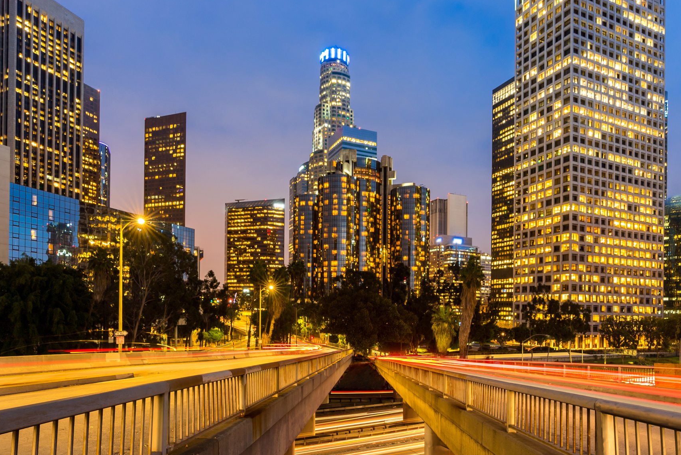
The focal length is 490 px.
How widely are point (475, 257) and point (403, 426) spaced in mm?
40651

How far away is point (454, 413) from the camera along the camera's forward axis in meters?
11.9

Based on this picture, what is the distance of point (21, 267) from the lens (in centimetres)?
4337

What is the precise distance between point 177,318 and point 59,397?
2626 inches

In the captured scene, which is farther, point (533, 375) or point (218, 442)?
point (533, 375)

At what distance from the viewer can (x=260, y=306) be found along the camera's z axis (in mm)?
59607

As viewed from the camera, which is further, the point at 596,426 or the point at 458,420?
the point at 458,420

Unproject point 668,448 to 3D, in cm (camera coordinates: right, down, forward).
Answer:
(569, 384, 847)

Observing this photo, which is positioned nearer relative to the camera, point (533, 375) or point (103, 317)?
point (533, 375)

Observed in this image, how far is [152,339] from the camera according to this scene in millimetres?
69158

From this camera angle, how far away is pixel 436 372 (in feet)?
52.5

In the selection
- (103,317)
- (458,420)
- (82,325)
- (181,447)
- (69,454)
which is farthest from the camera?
(103,317)

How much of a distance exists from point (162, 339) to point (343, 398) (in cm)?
3219

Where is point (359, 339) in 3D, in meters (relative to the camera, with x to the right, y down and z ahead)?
(2.97, 17.57, 77.38)

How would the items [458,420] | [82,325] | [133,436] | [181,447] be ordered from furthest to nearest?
1. [82,325]
2. [458,420]
3. [181,447]
4. [133,436]

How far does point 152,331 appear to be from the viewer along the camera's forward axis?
73318 mm

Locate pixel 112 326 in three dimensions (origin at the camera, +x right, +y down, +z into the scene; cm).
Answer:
(-3212, 1412, 7067)

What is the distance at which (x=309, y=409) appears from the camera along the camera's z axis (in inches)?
721

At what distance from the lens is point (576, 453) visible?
636 cm

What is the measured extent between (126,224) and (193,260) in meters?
48.4

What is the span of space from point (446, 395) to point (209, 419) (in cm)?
840

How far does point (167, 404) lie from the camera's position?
6001 mm

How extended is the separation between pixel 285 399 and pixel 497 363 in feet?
106
